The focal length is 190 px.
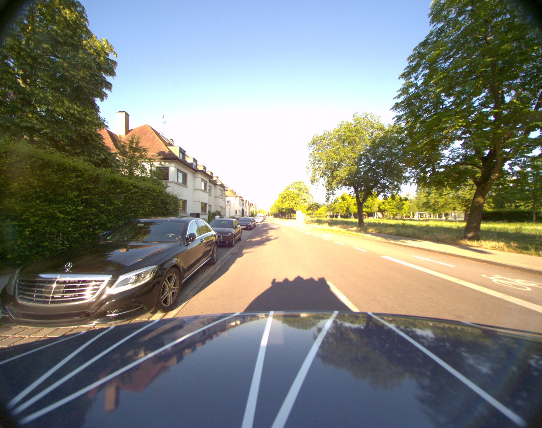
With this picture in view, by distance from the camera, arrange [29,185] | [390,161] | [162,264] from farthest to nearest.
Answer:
[390,161] → [29,185] → [162,264]

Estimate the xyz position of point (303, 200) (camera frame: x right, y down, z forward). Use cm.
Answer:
(936, -451, 5601)

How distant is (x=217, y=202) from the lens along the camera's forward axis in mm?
32462

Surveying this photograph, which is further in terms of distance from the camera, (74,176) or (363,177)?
(363,177)

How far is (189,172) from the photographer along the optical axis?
2195 cm

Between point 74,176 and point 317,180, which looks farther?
point 317,180

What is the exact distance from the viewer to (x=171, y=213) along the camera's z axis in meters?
11.1

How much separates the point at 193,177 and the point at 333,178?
1628cm

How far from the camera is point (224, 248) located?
9.88 meters

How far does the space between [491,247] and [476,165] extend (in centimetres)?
607

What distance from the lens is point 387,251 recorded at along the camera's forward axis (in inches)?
320

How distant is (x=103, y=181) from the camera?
6.67m

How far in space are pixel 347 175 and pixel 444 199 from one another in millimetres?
27953

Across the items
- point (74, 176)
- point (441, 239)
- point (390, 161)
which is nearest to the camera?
point (74, 176)

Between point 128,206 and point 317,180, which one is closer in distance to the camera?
point 128,206

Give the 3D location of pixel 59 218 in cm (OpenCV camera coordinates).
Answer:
(-595, 6, 532)

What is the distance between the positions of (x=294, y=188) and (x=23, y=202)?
5656cm

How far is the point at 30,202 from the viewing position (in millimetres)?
4601

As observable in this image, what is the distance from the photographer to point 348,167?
1657 centimetres

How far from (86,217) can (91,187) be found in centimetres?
101

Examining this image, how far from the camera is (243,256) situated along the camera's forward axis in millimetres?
8092

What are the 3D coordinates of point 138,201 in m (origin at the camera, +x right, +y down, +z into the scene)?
(-6.01, -0.64, 8.58)

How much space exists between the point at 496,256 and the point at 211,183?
98.9ft
